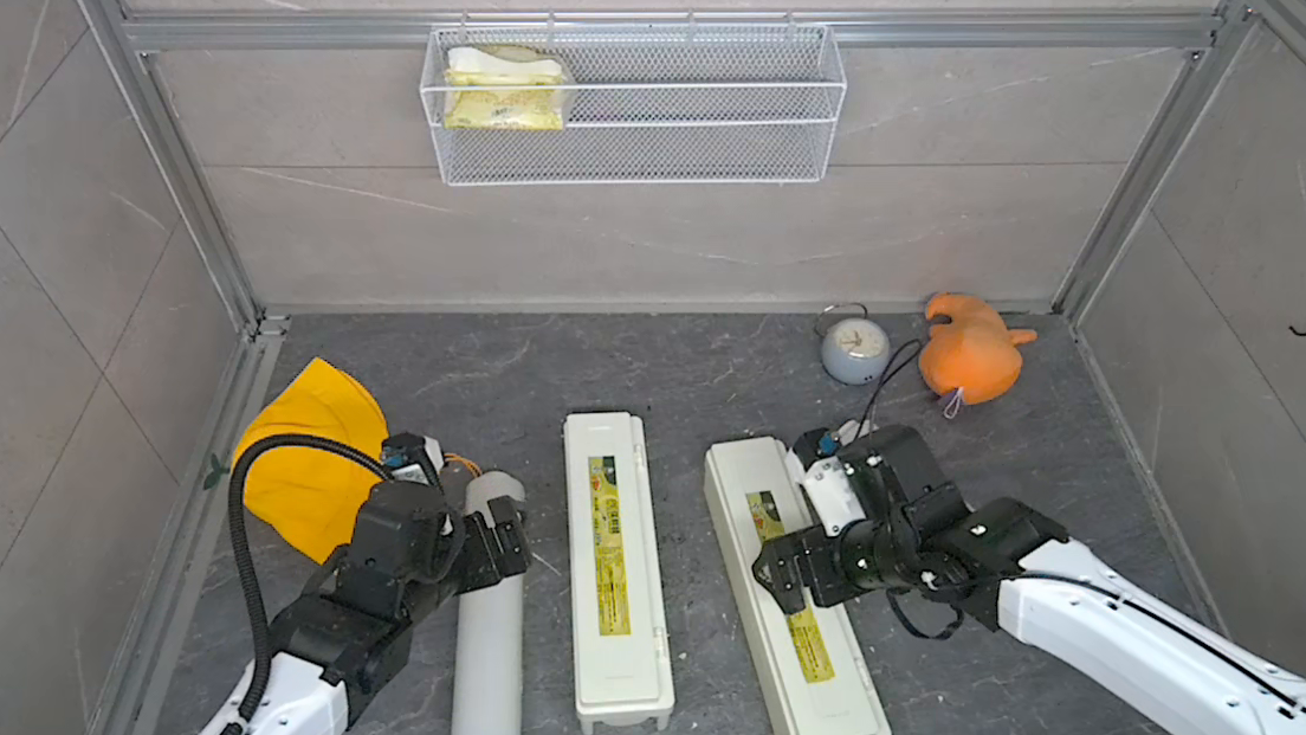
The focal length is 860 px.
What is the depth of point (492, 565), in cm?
73.2
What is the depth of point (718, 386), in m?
1.14
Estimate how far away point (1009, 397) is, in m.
1.10
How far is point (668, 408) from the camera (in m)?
1.12
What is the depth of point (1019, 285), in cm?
125.2
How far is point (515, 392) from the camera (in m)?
1.14
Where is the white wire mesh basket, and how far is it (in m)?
(780, 114), 0.896 m
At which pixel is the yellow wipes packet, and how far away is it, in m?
(490, 86), 0.889 m
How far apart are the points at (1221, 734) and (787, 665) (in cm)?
40.0
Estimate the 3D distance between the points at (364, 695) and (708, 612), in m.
0.45
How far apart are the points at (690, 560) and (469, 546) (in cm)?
33.3
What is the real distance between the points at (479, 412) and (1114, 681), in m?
0.79
